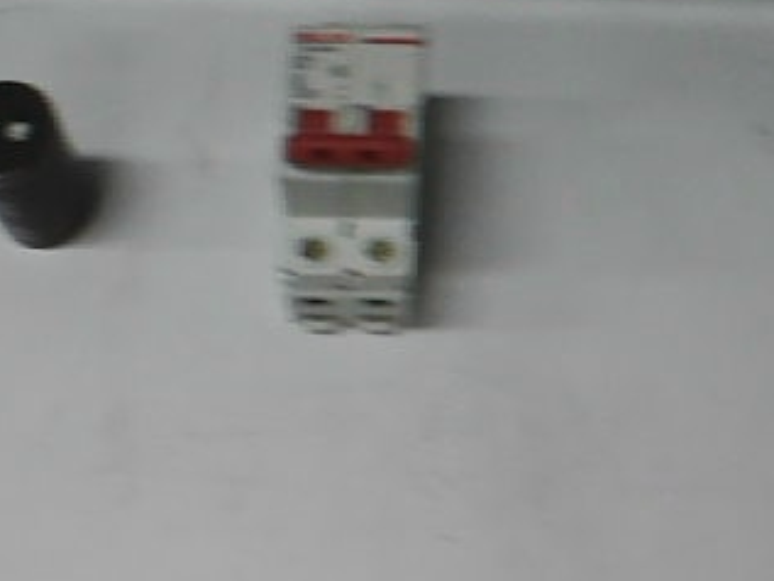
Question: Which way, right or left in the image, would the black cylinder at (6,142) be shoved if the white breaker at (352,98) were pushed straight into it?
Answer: left

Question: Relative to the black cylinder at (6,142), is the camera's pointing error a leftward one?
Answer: no

